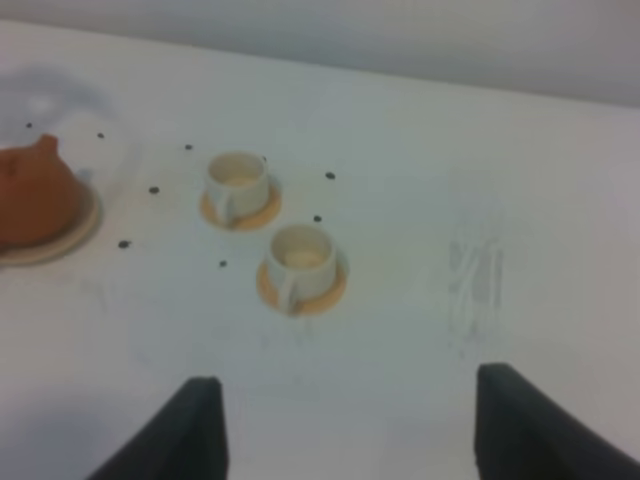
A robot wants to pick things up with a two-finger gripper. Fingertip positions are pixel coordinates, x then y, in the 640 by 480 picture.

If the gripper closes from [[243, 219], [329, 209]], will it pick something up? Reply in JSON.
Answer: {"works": false, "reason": "finger_hits_object"}

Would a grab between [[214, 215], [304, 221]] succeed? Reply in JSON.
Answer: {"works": false, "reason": "finger_hits_object"}

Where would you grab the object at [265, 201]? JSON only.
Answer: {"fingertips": [[195, 197], [281, 190]]}

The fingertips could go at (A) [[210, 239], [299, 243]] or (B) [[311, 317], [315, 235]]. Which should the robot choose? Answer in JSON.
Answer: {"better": "B", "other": "finger_hits_object"}

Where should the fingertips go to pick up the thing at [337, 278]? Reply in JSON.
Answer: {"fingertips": [[253, 275], [347, 276]]}

